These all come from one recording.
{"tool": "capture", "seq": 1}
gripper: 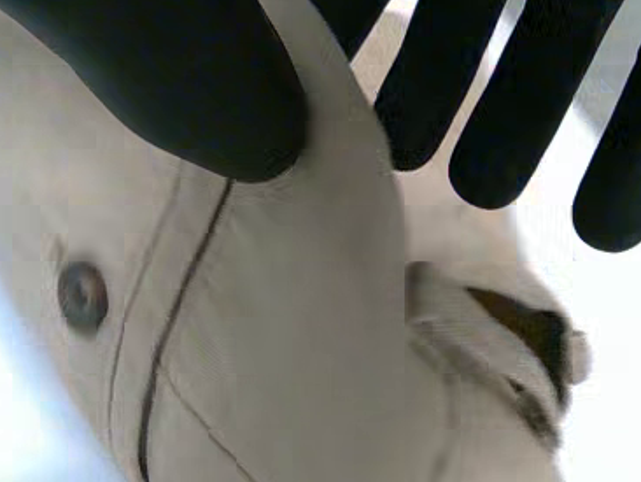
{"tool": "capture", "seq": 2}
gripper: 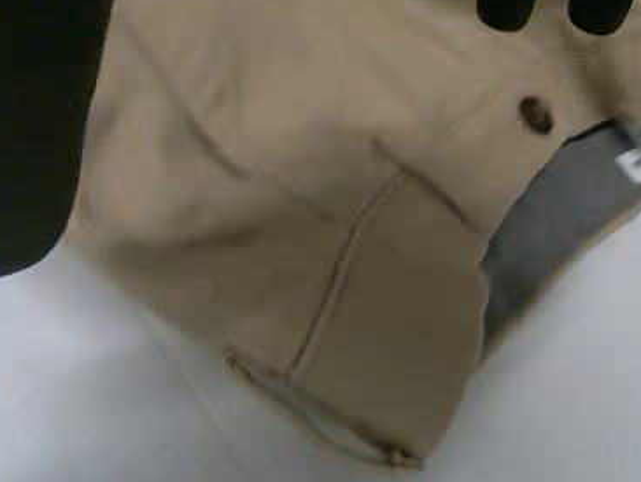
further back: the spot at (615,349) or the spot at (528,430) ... spot at (615,349)
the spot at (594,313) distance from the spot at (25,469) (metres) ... 0.197
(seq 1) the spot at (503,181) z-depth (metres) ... 0.135
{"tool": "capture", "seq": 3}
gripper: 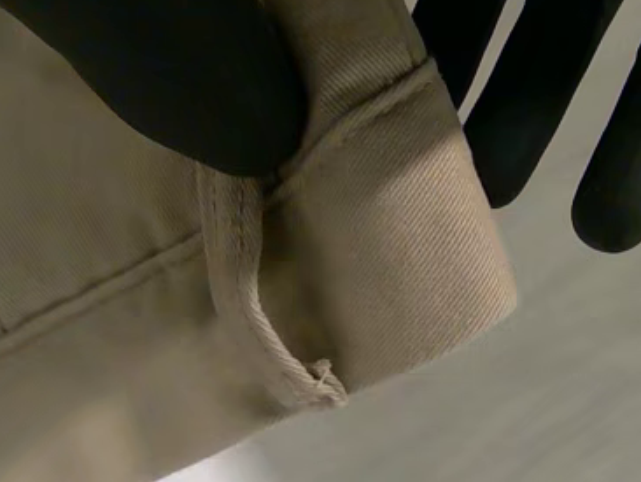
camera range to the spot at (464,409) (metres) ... 0.550
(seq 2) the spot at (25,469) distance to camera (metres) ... 0.174
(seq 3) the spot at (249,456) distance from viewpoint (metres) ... 0.592
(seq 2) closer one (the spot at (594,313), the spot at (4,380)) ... spot at (4,380)
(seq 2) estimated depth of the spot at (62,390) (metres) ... 0.191
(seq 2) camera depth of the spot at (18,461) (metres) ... 0.174
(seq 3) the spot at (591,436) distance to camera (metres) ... 0.528
